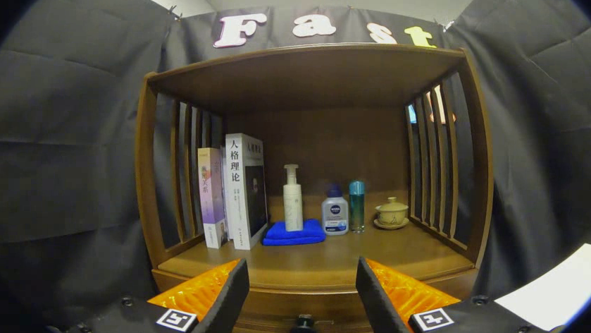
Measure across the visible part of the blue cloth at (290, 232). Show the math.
Real span ≈ 12.2 cm
Edge pixels: (265, 235), (322, 230)
Span in the image = √((322 − 265)² + (235 − 230)²) = 57 px
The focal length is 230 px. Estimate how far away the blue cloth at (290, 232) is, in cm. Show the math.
Depth = focal length × real span ÷ span in the image = 230 × 12.2 ÷ 57 = 49.2 cm
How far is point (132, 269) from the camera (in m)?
0.62
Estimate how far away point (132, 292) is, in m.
0.58
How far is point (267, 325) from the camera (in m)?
0.28
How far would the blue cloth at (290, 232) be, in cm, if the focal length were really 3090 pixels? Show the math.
Depth = focal length × real span ÷ span in the image = 3090 × 12.2 ÷ 57 = 661.4 cm
